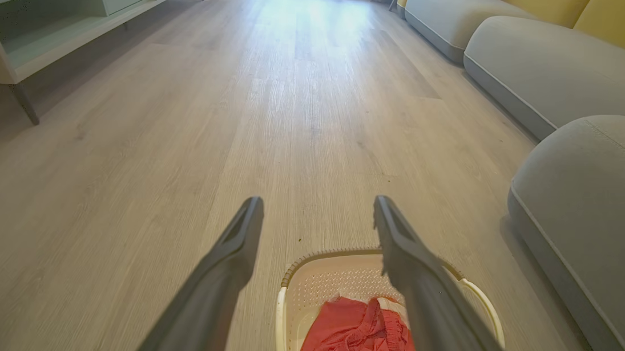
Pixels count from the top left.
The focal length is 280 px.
nearest to cam (point x=429, y=7|point x=105, y=274)	Point x=105, y=274
nearer item, point x=493, y=265 vs point x=520, y=16	Point x=493, y=265
point x=563, y=156 camera distance	550 millimeters
point x=138, y=192 depth	714 millimeters
straight-line distance point x=520, y=16 to point x=138, y=192	2130 millimeters
